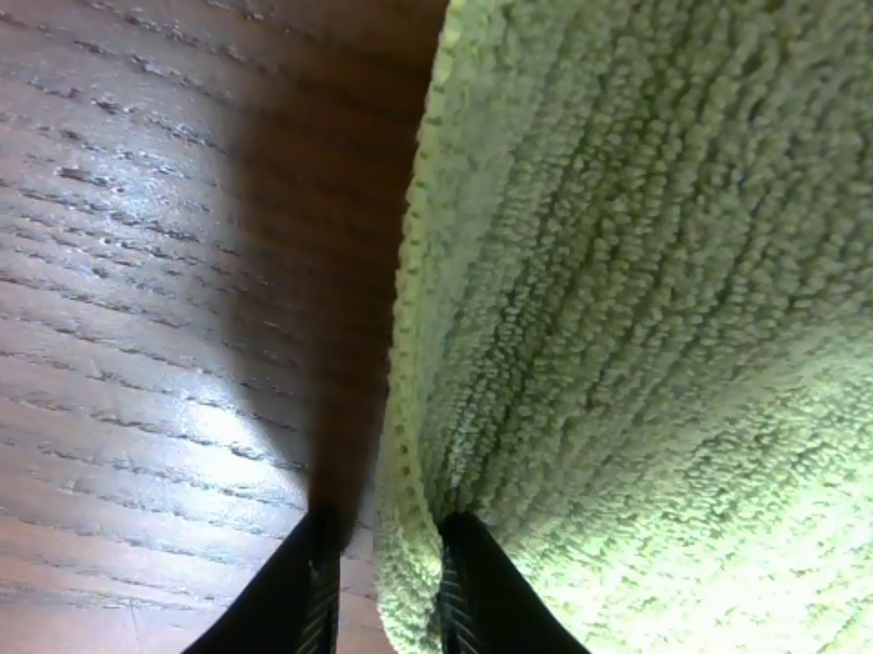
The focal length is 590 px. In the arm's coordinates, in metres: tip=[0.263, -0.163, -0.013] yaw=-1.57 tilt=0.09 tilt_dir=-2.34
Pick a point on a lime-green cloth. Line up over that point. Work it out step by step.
Lime-green cloth: at (677, 398)
Where the gripper would land: (377, 536)
Offset right in the picture ≈ 0.042 m
Offset up in the picture ≈ 0.028 m
Picture right, in the arm's axes = (cos(yaw), sin(yaw)) = (cos(-1.57), sin(-1.57)) = (0.001, -1.000)
Picture up, in the arm's axes = (-sin(yaw), cos(yaw)) = (1.000, 0.001)
Move = offset right × picture right + offset up × picture up = 0.042 × (0.001, -1.000) + 0.028 × (1.000, 0.001) = (0.028, -0.042) m
Goal = tip + move = (0.263, -0.163) + (0.028, -0.042) = (0.291, -0.205) m
Length of the move = √(0.028² + (-0.042)²) = 0.050 m
Already lined up (within 0.02 m)? 0.050 ≥ 0.02, so no
